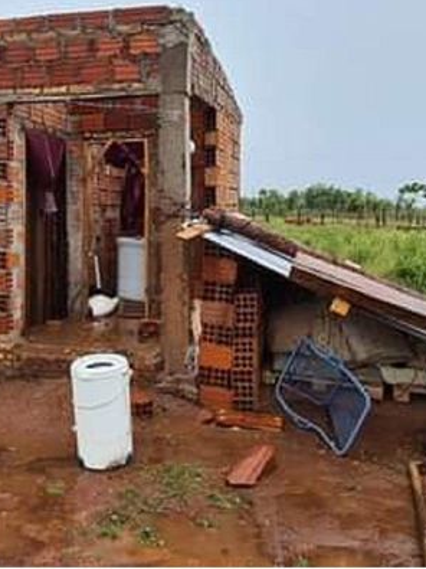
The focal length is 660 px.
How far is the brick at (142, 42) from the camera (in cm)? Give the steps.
Edge pixels: (128, 44), (158, 44)
Physical size ≈ 26.6 cm
Size in the image = 158 - 128 = 30 px
Distance = focal length · physical size / size in the image = 660 · 26.6 / 30 = 585.2 cm
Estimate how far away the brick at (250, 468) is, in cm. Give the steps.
Edge pixels: (232, 487), (273, 446)
Physical size ≈ 37.5 cm
Size in the image = √((273 - 232)² + (487 - 446)²) = 58 px
Distance = focal length · physical size / size in the image = 660 · 37.5 / 58 = 426.7 cm
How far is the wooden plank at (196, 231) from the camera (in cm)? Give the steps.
Edge pixels: (177, 236), (211, 226)
Physical size ≈ 29.4 cm
Size in the image = √((211 - 177)² + (236 - 226)²) = 35 px
Distance = focal length · physical size / size in the image = 660 · 29.4 / 35 = 554.4 cm
